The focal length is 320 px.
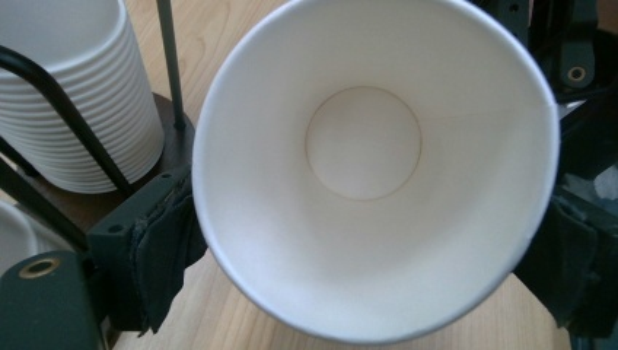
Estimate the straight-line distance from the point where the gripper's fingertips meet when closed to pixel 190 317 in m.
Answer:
0.13

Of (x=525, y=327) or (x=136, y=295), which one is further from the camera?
(x=525, y=327)

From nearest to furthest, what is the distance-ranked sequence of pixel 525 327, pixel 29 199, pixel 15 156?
pixel 29 199 → pixel 15 156 → pixel 525 327

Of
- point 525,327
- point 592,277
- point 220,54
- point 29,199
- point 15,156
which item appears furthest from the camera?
point 220,54

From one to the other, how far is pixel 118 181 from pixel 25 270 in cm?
12.2

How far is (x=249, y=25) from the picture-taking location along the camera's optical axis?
1.055 feet

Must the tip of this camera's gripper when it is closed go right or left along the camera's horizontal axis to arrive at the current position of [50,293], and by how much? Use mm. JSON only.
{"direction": "left", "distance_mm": 54}

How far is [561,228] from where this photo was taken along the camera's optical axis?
6.8cm

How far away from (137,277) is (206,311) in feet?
0.45

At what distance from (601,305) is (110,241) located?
97 millimetres

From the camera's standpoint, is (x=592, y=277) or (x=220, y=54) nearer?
(x=592, y=277)

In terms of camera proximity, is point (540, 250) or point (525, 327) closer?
point (540, 250)

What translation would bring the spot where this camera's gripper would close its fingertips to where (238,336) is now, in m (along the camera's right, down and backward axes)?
(-0.051, 0.086, -0.069)

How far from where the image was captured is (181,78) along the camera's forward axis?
270mm

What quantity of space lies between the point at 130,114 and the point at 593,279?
0.627ft

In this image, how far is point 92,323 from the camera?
5.0 centimetres

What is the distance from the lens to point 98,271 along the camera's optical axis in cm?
6.3

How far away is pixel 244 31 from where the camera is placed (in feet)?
1.04

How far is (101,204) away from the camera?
0.633 ft

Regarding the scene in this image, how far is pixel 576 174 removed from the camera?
0.36 m

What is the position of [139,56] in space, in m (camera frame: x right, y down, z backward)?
(-0.088, -0.062, -0.162)

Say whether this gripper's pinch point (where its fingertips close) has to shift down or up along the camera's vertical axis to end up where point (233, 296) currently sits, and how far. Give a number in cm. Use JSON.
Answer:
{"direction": "down", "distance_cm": 6.7}

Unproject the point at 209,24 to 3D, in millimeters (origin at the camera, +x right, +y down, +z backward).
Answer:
(-99, -149, -311)

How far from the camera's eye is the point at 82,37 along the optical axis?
0.12 meters

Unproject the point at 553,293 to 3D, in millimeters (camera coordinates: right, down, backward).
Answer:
(56, 27, -72)

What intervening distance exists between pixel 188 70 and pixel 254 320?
211 mm

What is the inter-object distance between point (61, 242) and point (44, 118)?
0.206 ft
